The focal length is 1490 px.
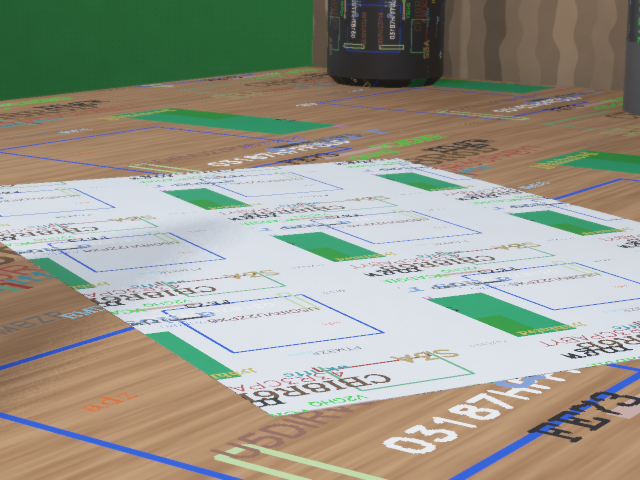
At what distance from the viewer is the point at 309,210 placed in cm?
53.5

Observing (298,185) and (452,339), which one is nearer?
(452,339)

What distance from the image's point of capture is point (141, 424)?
30.3 cm

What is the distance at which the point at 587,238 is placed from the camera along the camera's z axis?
1.615ft

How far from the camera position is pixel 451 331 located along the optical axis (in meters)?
0.375

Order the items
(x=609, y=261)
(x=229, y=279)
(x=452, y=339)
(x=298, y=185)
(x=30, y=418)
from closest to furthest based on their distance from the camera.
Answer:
(x=30, y=418)
(x=452, y=339)
(x=229, y=279)
(x=609, y=261)
(x=298, y=185)

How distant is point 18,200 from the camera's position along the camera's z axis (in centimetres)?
54.7

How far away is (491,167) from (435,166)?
2.4 cm

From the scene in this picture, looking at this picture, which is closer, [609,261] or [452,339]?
[452,339]

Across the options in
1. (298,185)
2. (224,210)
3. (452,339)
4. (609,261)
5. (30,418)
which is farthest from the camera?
(298,185)

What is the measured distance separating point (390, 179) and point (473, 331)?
0.234 metres

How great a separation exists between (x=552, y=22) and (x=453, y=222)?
52.5 cm

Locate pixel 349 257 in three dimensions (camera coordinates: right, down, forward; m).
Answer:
(0.009, 0.005, 0.459)

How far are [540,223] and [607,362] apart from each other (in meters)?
0.170

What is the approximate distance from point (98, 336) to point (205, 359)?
0.112ft

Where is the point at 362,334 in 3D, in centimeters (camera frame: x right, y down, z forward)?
(1.1, 2.4, 37.2)

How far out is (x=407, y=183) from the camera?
1.953 feet

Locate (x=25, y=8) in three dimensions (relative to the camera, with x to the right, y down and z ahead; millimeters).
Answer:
(-789, -620, 3987)

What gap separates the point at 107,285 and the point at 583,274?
0.457 ft

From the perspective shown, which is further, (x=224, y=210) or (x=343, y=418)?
(x=224, y=210)

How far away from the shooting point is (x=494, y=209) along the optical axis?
0.542m

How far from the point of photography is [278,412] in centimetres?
31.1

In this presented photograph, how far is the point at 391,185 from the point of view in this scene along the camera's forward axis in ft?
1.936
